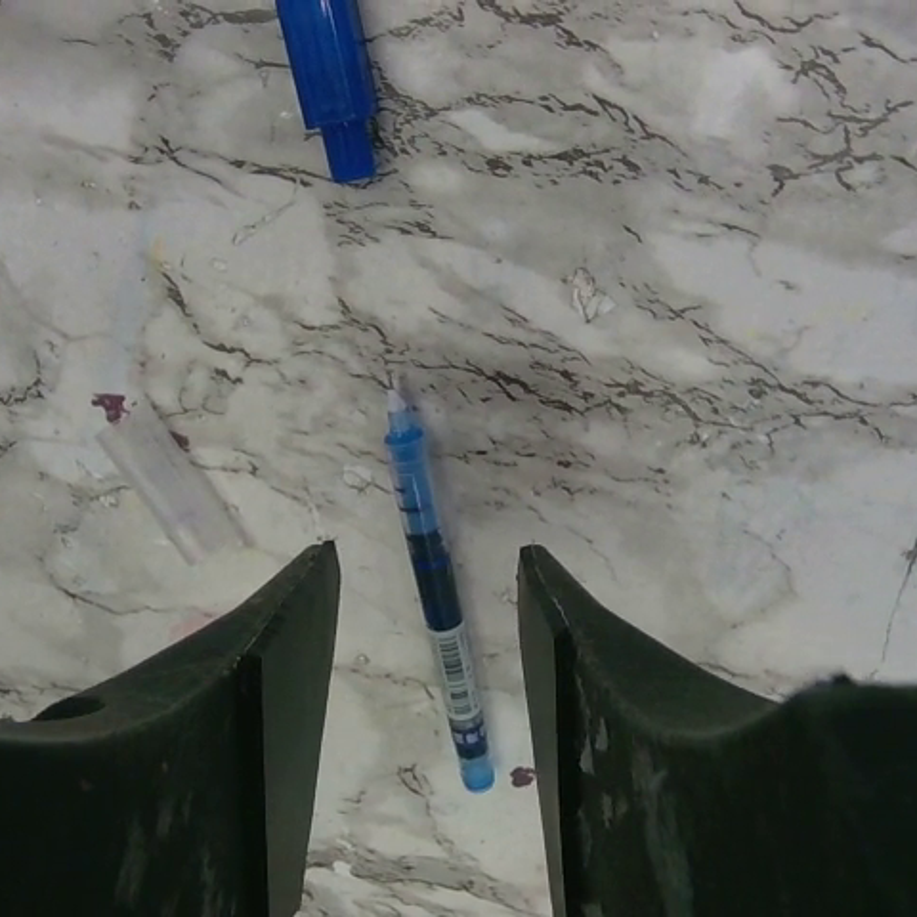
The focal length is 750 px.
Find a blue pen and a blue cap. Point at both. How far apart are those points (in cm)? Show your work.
Blue pen: pixel (404, 440), depth ~ 16.8 cm
Blue cap: pixel (323, 33), depth ~ 13.1 cm
Gap in the image plane ~ 7.2 cm
Depth gap = 16.8 - 13.1 = 3.7 cm
Total distance = sqrt(gap in the image plane**2 + depth gap**2) = sqrt(7.2**2 + 3.7**2) = 8.1 cm
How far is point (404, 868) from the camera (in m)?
0.24
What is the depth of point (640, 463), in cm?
17.2
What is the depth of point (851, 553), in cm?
17.7
